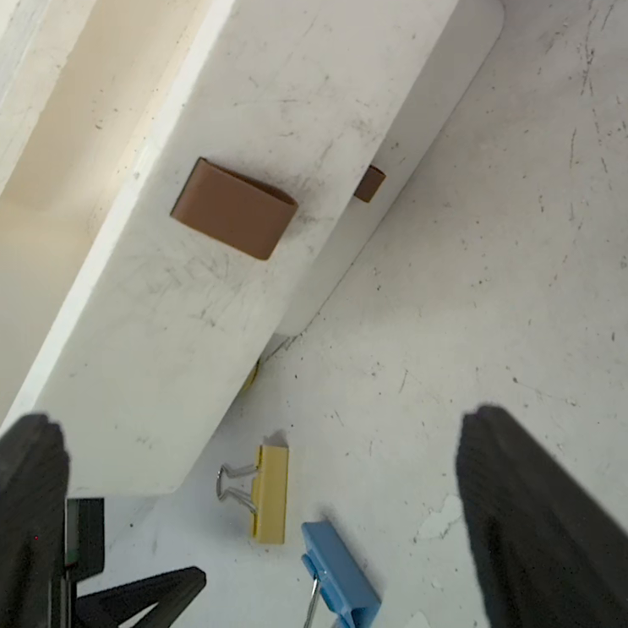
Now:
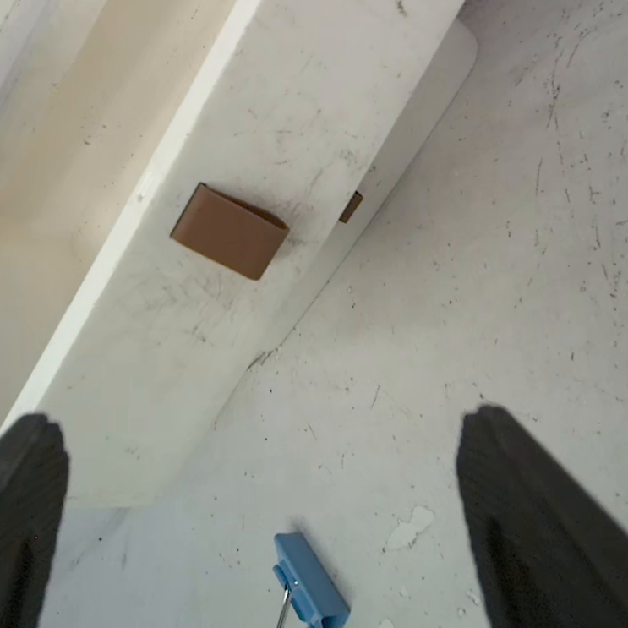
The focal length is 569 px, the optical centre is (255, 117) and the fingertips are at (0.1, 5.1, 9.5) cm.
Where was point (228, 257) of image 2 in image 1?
[233, 236]
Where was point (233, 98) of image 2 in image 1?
[231, 65]
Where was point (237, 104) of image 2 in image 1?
[235, 71]
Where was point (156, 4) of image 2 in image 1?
out of view
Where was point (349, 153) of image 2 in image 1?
[361, 123]
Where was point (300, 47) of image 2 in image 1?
[302, 8]
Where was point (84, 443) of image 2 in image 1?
[86, 438]
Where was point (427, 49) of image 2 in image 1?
[443, 7]
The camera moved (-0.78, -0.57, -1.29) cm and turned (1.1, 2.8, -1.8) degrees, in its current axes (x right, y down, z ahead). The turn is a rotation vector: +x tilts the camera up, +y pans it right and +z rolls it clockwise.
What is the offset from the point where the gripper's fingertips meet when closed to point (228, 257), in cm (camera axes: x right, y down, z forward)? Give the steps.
Match in image 1: (233, 236)
Lens distortion: small
Without the rotation = (233, 236) rotated by (-1.1, -2.8, 1.8) degrees = (201, 247)
Disparity in x = 201 - 228 = -27 px
Pixels from centre = 201 - 255 = -54 px
Depth = (focal length * move right - pixels from centre * move ahead) / disparity = (569 * (-0.78) - (-54) * (-1.29)) / (-27) = (-443.82 - 69.66) / (-27) = -513.48 / (-27) = 19.0 cm
Right of the camera ~ -0.9 cm
Down from the camera ~ 4.3 cm
Offset = (right, down, depth) - fingertips = (-0.9, 4.3, 19.0) - (0.1, 5.1, 9.5) = (-1.0, -0.8, 9.5) cm
Between the fingers? no
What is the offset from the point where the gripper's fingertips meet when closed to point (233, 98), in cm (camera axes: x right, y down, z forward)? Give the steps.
Match in image 1: (231, 65)
Lens distortion: small
Without the rotation = (231, 65) rotated by (-1.1, -2.8, 1.8) degrees = (205, 75)
Disparity in x = 205 - 233 = -28 px
Pixels from centre = 205 - 255 = -50 px
Depth = (focal length * move right - pixels from centre * move ahead) / disparity = (569 * (-0.78) - (-50) * (-1.29)) / (-28) = (-443.82 - 64.5) / (-28) = -508.32 / (-28) = 18.2 cm
Right of the camera = (x - centre x) * depth / focal length = (233 - 255) * 18.2 / 569 = -0.7 cm
Down from the camera = (y - centre y) * depth / focal length = (98 - 117) * 18.2 / 569 = -0.6 cm
Offset = (right, down, depth) - fingertips = (-0.7, -0.6, 18.2) - (0.1, 5.1, 9.5) = (-0.8, -5.7, 8.7) cm
Between the fingers? no
